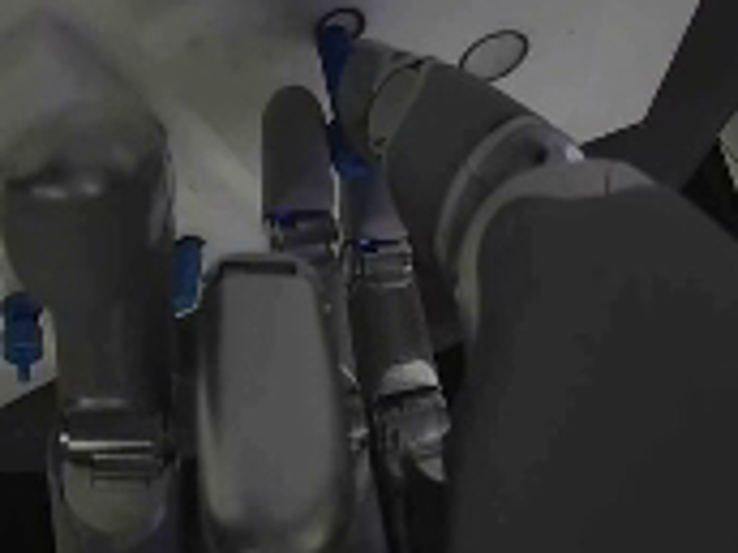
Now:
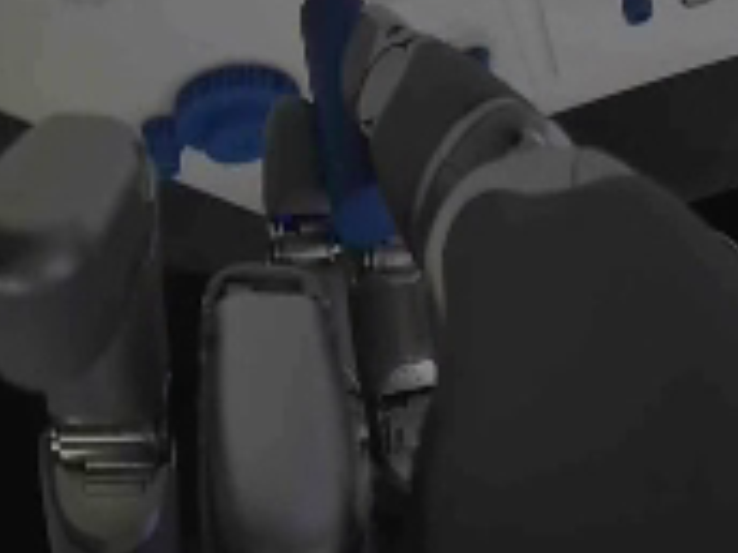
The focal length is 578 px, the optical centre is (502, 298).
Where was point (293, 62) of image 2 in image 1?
out of view
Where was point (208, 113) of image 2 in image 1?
out of view
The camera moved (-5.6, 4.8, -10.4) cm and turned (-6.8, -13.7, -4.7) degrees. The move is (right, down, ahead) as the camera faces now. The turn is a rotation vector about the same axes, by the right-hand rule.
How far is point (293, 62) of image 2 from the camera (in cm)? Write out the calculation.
Same point in image 1: out of view, so can't triangulate
Depth ≈ 23.8 cm
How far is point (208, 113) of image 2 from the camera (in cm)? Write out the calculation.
Same point in image 1: out of view, so can't triangulate
Depth ≈ 22.9 cm
